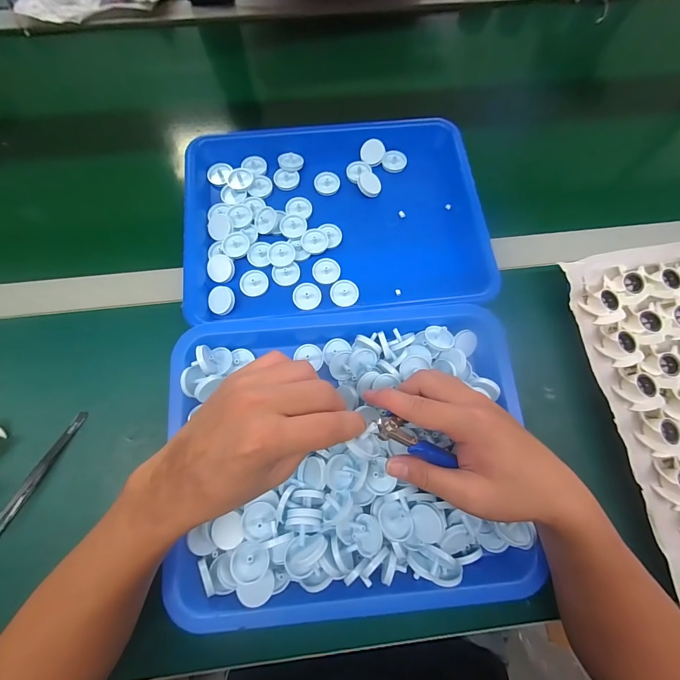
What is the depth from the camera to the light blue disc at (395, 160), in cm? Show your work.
Edge pixels: (381, 161), (407, 161)
True size parallel to the image plane ≈ 3.3 cm
Apparent size = 407 - 381 = 26 px
Focal length ≈ 330 px
Distance = focal length × true size / apparent size = 330 × 3.3 / 26 = 41.9 cm
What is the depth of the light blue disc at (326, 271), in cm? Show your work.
Edge pixels: (311, 271), (340, 271)
True size parallel to the image plane ≈ 3.3 cm
Apparent size = 340 - 311 = 29 px
Distance = focal length × true size / apparent size = 330 × 3.3 / 29 = 37.6 cm
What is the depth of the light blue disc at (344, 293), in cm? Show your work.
Edge pixels: (329, 293), (359, 293)
True size parallel to the image plane ≈ 3.3 cm
Apparent size = 359 - 329 = 30 px
Distance = focal length × true size / apparent size = 330 × 3.3 / 30 = 36.3 cm
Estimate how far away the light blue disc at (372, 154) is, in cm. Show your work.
Edge pixels: (373, 138), (373, 167)
True size parallel to the image plane ≈ 3.6 cm
Apparent size = 167 - 138 = 29 px
Distance = focal length × true size / apparent size = 330 × 3.6 / 29 = 41.0 cm
